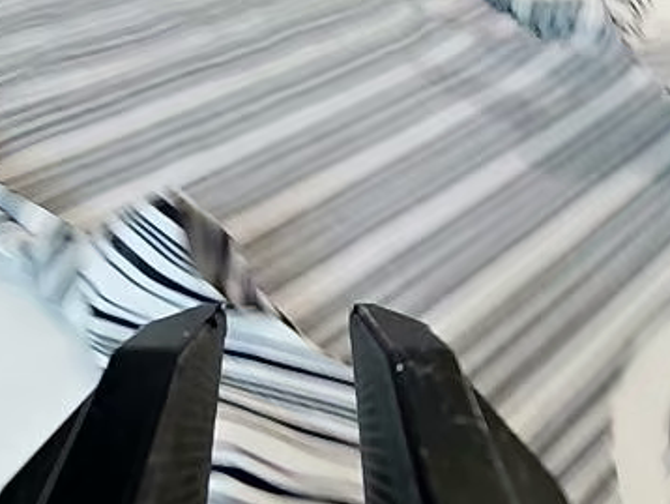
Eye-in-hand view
Give me the range from the camera to point (x=395, y=263). Report lengths in m. Leave out the unit.
Answer: 0.209
Let me know the depth of point (x=579, y=259). Report lengths in m. Leave out the unit.
Answer: 0.226
Camera distance of point (x=72, y=143) (m)? Leave out the unit.
Answer: 0.221
How far do you reckon point (x=375, y=272) is from point (x=395, y=263) (m)? Leave out the unit.
Answer: 0.010
Camera distance of point (x=416, y=334) (m)? Leave out the unit.
Answer: 0.082
Measured from the camera, is point (x=663, y=126) farther than point (x=375, y=272)?
Answer: Yes
How far back from the lens is point (x=436, y=225) (m)? Leave out the unit.
Answer: 0.226
